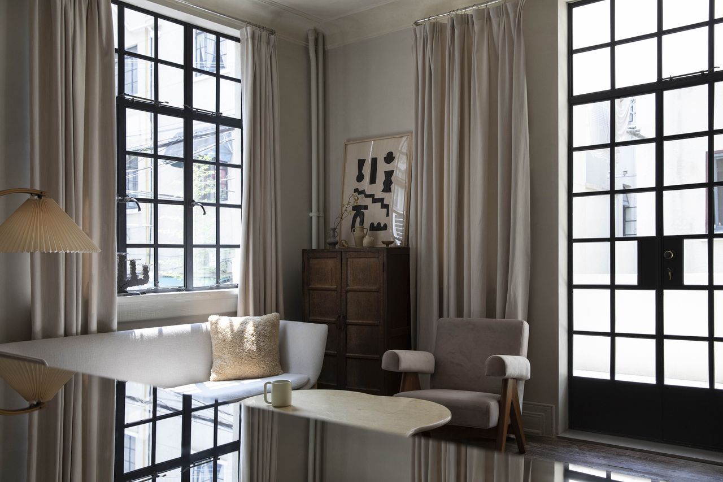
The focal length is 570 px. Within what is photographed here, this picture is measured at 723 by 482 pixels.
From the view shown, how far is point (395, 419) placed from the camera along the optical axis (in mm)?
2529

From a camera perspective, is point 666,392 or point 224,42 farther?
point 224,42

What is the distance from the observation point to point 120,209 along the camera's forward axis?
431 cm

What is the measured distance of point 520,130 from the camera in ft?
14.1

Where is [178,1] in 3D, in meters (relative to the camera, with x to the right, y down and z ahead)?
(-1.45, -1.90, 4.55)

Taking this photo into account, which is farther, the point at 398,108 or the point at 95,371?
the point at 398,108

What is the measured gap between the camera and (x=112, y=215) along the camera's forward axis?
3955mm

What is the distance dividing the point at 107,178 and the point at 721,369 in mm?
4309

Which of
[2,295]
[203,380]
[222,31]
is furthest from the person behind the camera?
[222,31]

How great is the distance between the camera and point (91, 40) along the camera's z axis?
3906 millimetres

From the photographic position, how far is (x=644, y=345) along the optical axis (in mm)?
4047

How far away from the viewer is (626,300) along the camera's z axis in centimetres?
413

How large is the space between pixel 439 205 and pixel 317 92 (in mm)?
1847

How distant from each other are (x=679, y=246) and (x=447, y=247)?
5.38 feet

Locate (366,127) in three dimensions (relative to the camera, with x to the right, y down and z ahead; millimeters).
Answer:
(51, -1073, 5410)

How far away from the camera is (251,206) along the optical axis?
4.93m

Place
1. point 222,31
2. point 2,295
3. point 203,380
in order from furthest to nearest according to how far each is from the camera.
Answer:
point 222,31
point 203,380
point 2,295

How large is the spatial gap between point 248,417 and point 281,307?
14.3 ft

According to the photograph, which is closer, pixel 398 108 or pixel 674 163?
pixel 674 163

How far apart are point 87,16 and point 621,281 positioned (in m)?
4.19

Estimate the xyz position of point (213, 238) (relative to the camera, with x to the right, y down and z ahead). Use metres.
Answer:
(-1.29, -0.02, 4.99)

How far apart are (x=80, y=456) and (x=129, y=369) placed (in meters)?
3.42

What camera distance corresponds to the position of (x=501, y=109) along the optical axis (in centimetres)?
438
